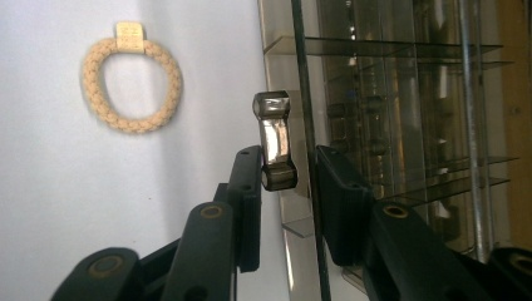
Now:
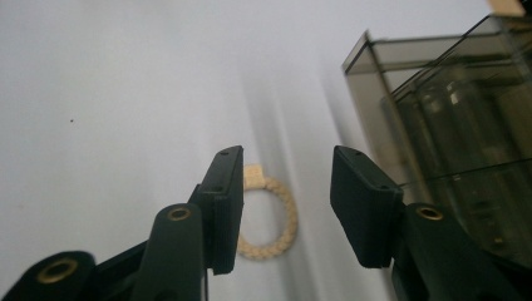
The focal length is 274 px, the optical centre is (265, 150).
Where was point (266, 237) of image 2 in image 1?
[140, 110]
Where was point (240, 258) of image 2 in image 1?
[106, 130]
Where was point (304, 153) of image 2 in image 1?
[202, 19]
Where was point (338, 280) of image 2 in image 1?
[220, 163]
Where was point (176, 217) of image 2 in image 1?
on the gripper
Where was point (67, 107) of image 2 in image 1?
out of view
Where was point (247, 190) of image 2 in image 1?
[122, 53]
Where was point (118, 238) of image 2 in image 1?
out of view
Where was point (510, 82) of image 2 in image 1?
out of view
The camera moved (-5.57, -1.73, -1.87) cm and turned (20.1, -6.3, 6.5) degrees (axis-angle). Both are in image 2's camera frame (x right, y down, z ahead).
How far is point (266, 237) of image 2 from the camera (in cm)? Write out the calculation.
In image 1: (140, 110)
Lens distortion: small
Corrected for the turn = (140, 110) rotated by (-20.1, 6.3, -6.5) degrees = (175, 219)
Parallax in x = 175 - 266 = -91 px
Pixels from centre = 175 - 265 = -90 px
Depth = (focal length * move right - pixels from centre * move ahead) / parallax = (274 * (-5.57) - (-90) * (-1.87)) / (-91) = (-1526.18 - 168.3) / (-91) = -1694.48 / (-91) = 18.6 cm
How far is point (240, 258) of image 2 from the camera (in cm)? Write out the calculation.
In image 1: (106, 130)
Lens distortion: small
Corrected for the turn = (106, 130) rotated by (-20.1, 6.3, -6.5) degrees = (142, 243)
Parallax in x = 142 - 240 = -98 px
Pixels from centre = 142 - 265 = -123 px
Depth = (focal length * move right - pixels from centre * move ahead) / parallax = (274 * (-5.57) - (-123) * (-1.87)) / (-98) = (-1526.18 - 230.01) / (-98) = -1756.19 / (-98) = 17.9 cm
